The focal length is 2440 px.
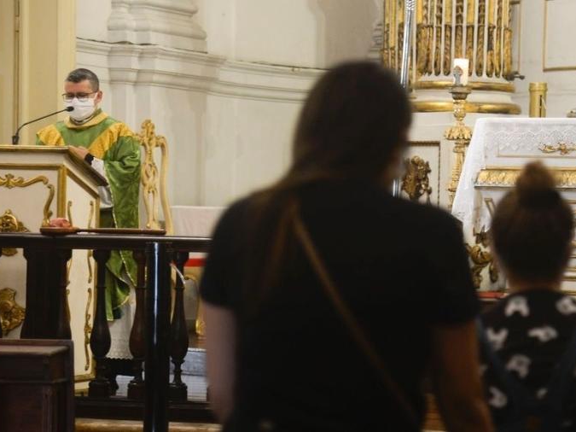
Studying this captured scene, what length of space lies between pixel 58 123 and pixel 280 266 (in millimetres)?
10135

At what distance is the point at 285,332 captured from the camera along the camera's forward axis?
3662 millimetres

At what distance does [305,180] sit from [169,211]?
10.6 meters

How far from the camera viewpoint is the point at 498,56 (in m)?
18.4

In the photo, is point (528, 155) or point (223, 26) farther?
point (223, 26)

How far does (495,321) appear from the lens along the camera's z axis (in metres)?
4.37

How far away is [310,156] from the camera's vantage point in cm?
373

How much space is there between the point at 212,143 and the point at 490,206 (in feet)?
16.1

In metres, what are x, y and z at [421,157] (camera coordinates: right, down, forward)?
(1.00, -0.44, 18.30)

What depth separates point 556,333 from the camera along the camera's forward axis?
14.1ft

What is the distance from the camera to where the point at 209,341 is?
13.1 feet

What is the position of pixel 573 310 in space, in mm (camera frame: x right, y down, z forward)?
(505, 167, 4310)

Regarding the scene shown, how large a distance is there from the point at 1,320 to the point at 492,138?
4.77 metres

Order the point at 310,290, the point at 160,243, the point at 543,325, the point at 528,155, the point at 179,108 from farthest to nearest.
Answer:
the point at 179,108
the point at 528,155
the point at 160,243
the point at 543,325
the point at 310,290

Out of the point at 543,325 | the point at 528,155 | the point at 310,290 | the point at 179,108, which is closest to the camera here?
the point at 310,290

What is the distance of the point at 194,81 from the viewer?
1836 centimetres

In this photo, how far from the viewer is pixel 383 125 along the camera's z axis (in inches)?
147

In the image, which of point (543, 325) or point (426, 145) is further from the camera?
point (426, 145)

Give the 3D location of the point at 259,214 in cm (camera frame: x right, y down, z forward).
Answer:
(-4, 0, 365)

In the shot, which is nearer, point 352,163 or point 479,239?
point 352,163

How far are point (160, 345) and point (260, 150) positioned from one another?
10.4 m

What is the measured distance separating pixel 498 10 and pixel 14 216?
8234 millimetres

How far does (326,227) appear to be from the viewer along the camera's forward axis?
3651mm
